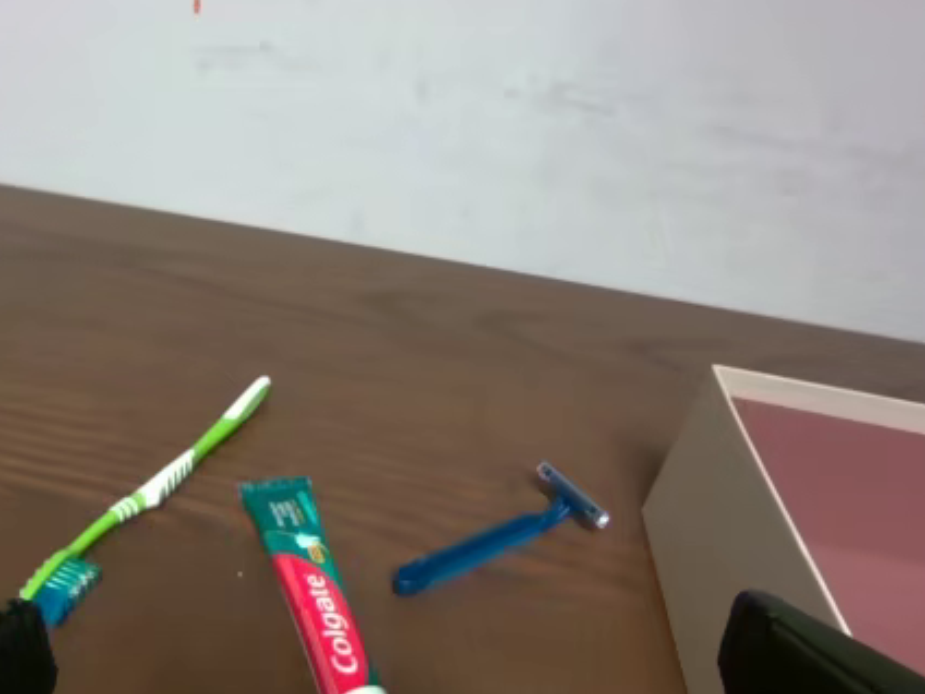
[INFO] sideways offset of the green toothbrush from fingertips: Left: 12.0 centimeters
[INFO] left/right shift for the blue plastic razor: Right: 4.0 centimeters
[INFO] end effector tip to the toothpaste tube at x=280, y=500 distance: 23.3 centimeters
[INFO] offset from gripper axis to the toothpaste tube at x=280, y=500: Left: 4.1 centimeters, down: 11.9 centimeters
